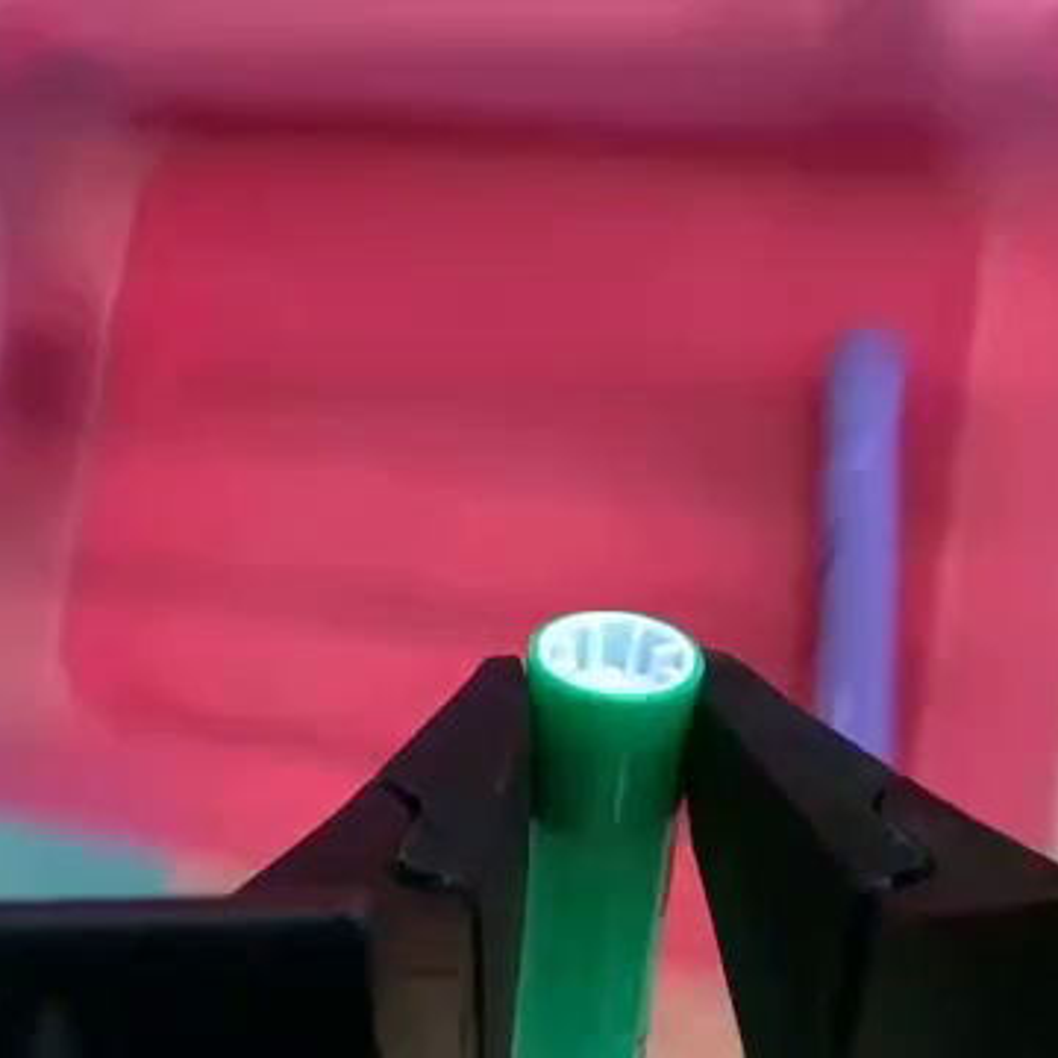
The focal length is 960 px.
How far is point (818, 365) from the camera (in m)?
0.23
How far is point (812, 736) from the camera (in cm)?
8.3
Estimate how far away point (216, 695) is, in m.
0.26
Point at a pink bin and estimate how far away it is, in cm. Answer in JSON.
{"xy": [383, 277], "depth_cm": 25.6}
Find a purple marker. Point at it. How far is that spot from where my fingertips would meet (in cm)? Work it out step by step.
Where the fingertips would meet: pixel (615, 692), depth ≈ 10.9 cm
Purple marker: pixel (853, 662), depth ≈ 21.1 cm
Forward = object depth − fingertip depth = 21.1 − 10.9 = 10.2 cm
Right of the fingertips ≈ 6.3 cm
Down from the fingertips ≈ 1.1 cm
Straight-line distance = √(forward² + right² + down²) = √(10.2² + 6.3² + 1.1²) = 12.0 cm
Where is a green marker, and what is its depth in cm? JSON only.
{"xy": [612, 665], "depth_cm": 9.5}
